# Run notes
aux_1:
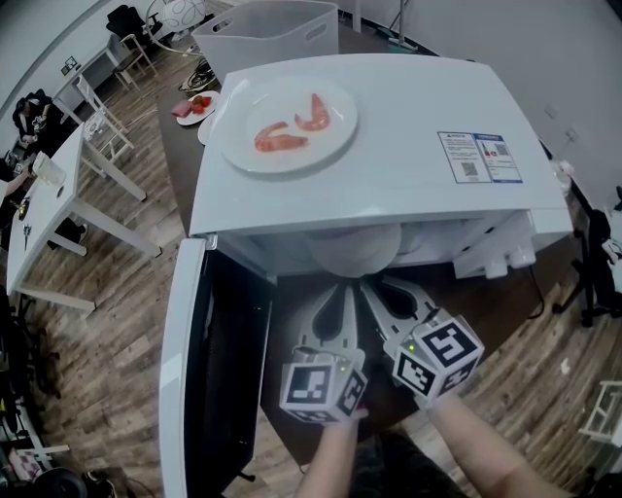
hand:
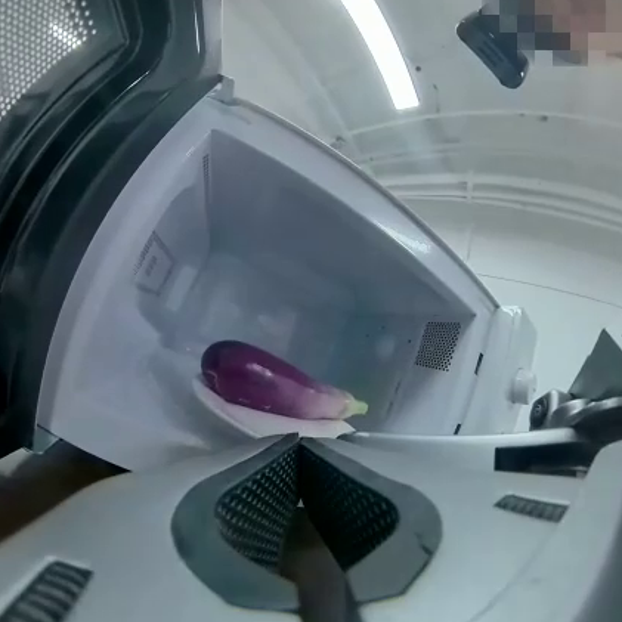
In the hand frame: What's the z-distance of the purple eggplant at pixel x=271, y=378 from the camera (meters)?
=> 0.152 meters.
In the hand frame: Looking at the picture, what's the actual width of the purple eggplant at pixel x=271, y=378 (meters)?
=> 0.038 meters.
